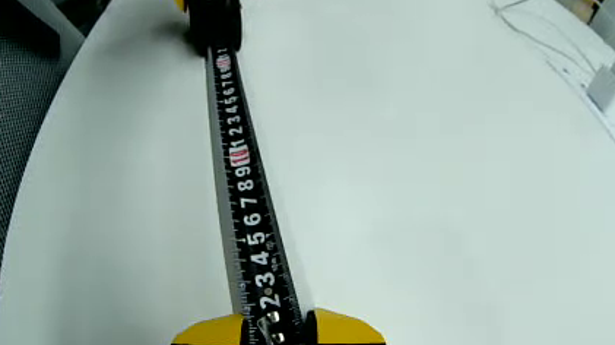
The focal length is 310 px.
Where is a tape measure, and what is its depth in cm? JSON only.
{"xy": [257, 269], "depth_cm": 13.1}
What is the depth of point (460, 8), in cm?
34.8
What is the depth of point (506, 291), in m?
0.123
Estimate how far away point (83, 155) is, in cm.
18.8
